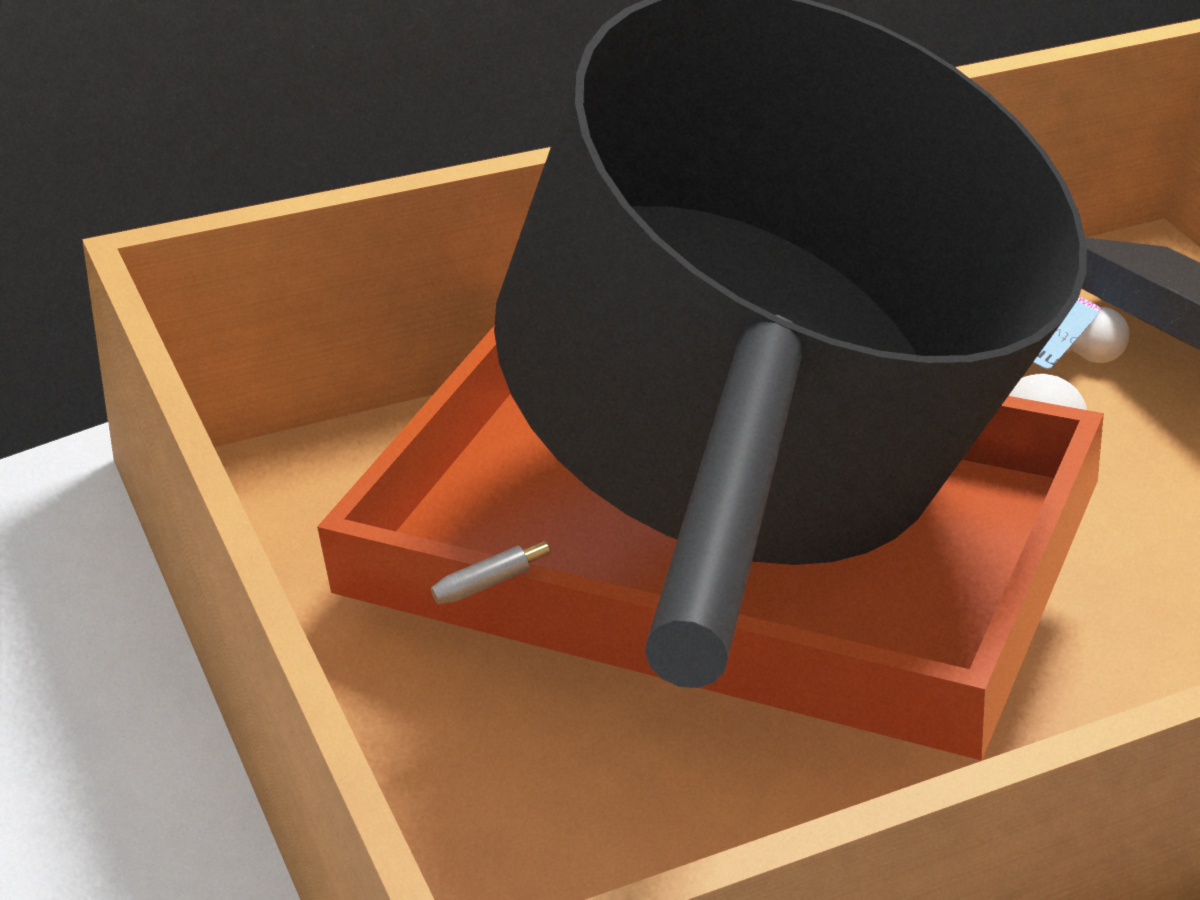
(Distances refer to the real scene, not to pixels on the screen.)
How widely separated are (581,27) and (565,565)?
55.4cm

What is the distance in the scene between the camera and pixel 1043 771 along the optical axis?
0.616 m

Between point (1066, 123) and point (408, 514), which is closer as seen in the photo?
point (408, 514)

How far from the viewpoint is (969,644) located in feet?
2.440

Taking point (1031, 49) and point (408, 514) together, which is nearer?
point (408, 514)

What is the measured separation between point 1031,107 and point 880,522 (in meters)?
0.350

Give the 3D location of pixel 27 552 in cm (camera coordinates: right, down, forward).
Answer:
(-24.7, 4.4, 84.2)

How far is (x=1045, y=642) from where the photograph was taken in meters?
0.827

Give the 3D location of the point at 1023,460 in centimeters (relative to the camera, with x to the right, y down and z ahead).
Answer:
(17.8, 0.4, 82.3)

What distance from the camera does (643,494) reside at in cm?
71.2

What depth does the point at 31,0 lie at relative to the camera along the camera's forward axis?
1.022 meters

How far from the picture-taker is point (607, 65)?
2.441 ft

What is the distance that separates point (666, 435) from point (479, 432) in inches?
8.16

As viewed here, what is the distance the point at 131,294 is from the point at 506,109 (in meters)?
0.511

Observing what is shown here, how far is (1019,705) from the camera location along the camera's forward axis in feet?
2.619

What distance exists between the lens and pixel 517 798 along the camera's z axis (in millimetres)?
747

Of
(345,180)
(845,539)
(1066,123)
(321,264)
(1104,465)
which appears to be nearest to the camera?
(845,539)
